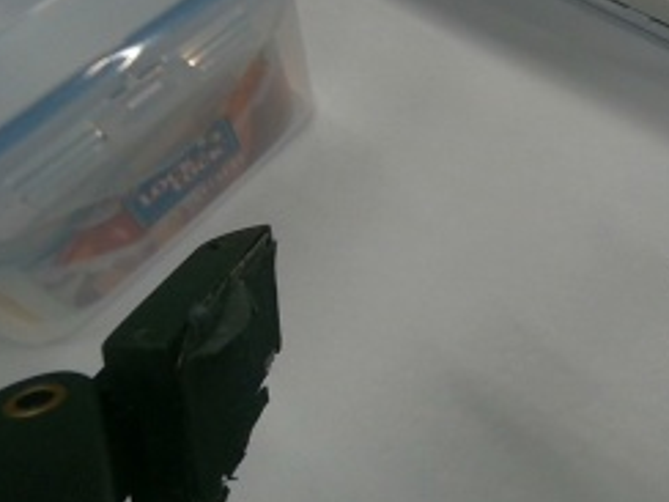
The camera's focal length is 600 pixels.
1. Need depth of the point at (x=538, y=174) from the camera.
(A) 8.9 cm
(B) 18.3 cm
B
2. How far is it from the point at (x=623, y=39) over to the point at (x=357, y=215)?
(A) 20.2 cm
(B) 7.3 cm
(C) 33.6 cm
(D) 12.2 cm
D
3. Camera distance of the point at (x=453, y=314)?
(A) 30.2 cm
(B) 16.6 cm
B
